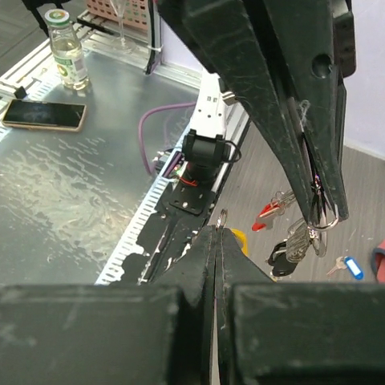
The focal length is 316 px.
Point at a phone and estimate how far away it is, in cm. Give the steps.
Pixel: (45, 114)
Edge pixels: (5, 112), (84, 119)
Size in pixels = √((84 − 5)² + (119 − 112)²) = 79 px
Actual size ≈ 17.1 cm
Distance = focal length × actual size ÷ size in pixels = 316 × 17.1 ÷ 79 = 68.4 cm
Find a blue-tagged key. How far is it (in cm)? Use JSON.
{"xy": [346, 265], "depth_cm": 62.7}
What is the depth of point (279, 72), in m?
0.13
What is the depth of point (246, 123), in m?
0.79
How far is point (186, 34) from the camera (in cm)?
12.4
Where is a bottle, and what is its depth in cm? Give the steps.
Pixel: (66, 52)
Edge pixels: (52, 53), (81, 45)
Size in pixels = √((81 − 52)² + (53 − 45)²) = 30 px
Actual size ≈ 6.3 cm
Distance = focal length × actual size ÷ size in pixels = 316 × 6.3 ÷ 30 = 66.4 cm
